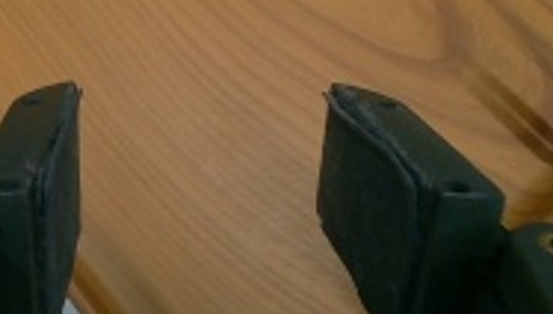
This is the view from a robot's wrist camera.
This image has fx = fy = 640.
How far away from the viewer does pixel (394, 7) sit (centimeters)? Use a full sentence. Pixel (394, 7) has a depth from the camera of 19.7 cm.
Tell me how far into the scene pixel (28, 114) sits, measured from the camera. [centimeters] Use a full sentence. Measured from the camera, pixel (28, 114) is 8.7 cm away.
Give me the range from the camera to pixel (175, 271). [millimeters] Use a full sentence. Pixel (175, 271) is at a depth of 147 mm.
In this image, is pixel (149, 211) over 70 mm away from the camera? yes
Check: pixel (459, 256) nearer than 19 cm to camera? yes
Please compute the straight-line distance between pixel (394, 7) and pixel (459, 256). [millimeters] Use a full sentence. Pixel (394, 7) and pixel (459, 256) sit about 130 mm from each other.
